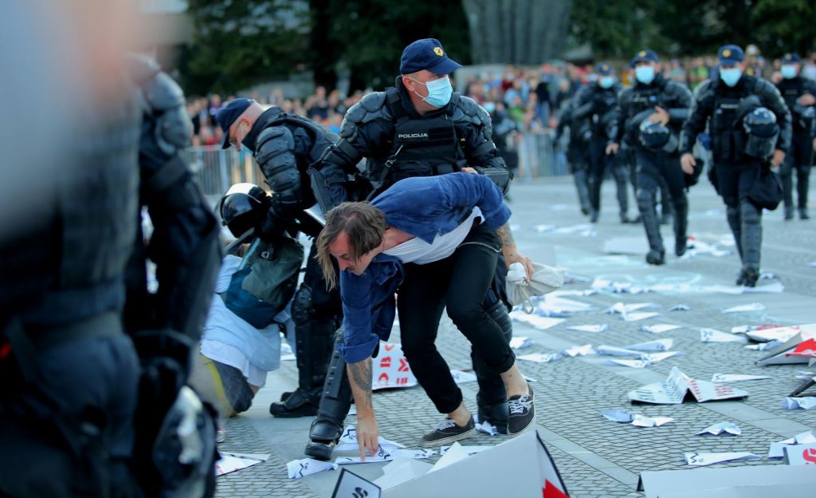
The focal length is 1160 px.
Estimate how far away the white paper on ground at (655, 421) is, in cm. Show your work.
Edge pixels: (632, 416), (673, 420)
Real size ~ 19.3 cm
Apparent size = sqrt((673 - 632)**2 + (420 - 416)**2) = 41 px
Distance = focal length * real size / apparent size = 1160 * 19.3 / 41 = 546.0 cm
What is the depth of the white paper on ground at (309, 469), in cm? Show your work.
Edge pixels: (287, 475), (337, 464)
Real size ~ 22.3 cm
Apparent size = sqrt((337 - 287)**2 + (475 - 464)**2) = 51 px
Distance = focal length * real size / apparent size = 1160 * 22.3 / 51 = 507.2 cm
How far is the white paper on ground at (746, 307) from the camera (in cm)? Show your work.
Edge pixels: (723, 310), (764, 306)
Real size ~ 31.0 cm
Apparent size = sqrt((764 - 723)**2 + (310 - 306)**2) = 41 px
Distance = focal length * real size / apparent size = 1160 * 31.0 / 41 = 877.1 cm
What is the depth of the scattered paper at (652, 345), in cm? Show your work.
Edge pixels: (624, 347), (673, 342)
Real size ~ 31.0 cm
Apparent size = sqrt((673 - 624)**2 + (347 - 342)**2) = 49 px
Distance = focal length * real size / apparent size = 1160 * 31.0 / 49 = 733.9 cm
